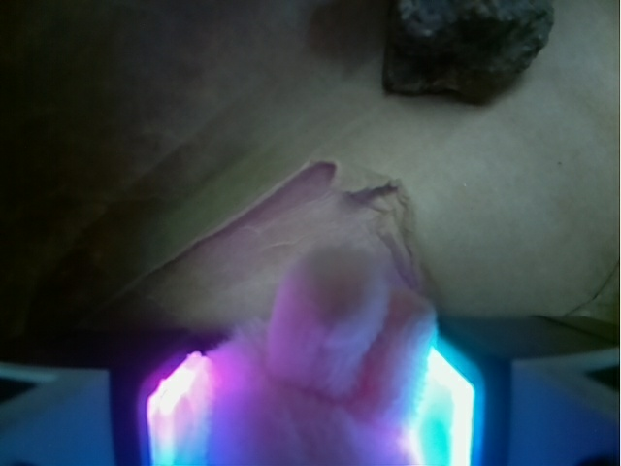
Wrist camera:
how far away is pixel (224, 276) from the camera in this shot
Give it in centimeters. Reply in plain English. By my estimate, pixel (224, 276) is 7.3 cm from the camera.
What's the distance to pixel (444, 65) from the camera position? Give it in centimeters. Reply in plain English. In this image, the depth of pixel (444, 65) is roughly 6.0 cm.
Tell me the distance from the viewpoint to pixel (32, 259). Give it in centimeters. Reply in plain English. By my estimate, pixel (32, 259) is 6.1 cm from the camera.
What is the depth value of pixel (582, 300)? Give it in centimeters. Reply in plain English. The distance between the lens and pixel (582, 300) is 6.0 cm.
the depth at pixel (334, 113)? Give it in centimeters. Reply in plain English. From the viewpoint of this photo, pixel (334, 113) is 7.3 cm away.
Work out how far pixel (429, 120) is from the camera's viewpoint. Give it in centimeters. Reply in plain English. Pixel (429, 120) appears at a camera distance of 7.0 cm.
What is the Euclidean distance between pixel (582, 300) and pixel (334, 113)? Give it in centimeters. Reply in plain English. Going straight from pixel (582, 300) to pixel (334, 113) covers 6.6 cm.
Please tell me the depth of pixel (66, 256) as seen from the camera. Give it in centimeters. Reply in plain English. The image puts pixel (66, 256) at a depth of 6.7 cm.
